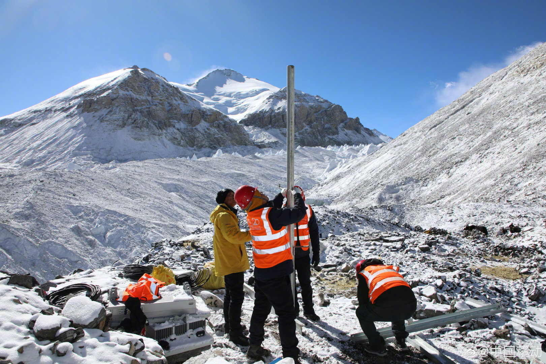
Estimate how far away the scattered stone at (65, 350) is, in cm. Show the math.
Endpoints: (55, 349), (72, 349)
Actual size ≈ 12.8 cm
Apparent size = 72 − 55 = 17 px
Focal length ≈ 300 px
Depth = focal length × actual size ÷ apparent size = 300 × 12.8 ÷ 17 = 225.9 cm
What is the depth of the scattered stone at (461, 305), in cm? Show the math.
Endpoints: (450, 305), (468, 305)
Actual size ≈ 22.7 cm
Apparent size = 468 − 450 = 18 px
Depth = focal length × actual size ÷ apparent size = 300 × 22.7 ÷ 18 = 378.3 cm
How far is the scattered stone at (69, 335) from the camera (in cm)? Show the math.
Endpoints: (59, 341), (82, 329)
Actual size ≈ 20.4 cm
Apparent size = √((82 − 59)² + (341 − 329)²) = 26 px
Depth = focal length × actual size ÷ apparent size = 300 × 20.4 ÷ 26 = 235.4 cm
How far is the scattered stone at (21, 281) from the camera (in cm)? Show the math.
Endpoints: (9, 277), (39, 284)
Actual size ≈ 30.8 cm
Apparent size = √((39 − 9)² + (284 − 277)²) = 31 px
Depth = focal length × actual size ÷ apparent size = 300 × 30.8 ÷ 31 = 298.1 cm
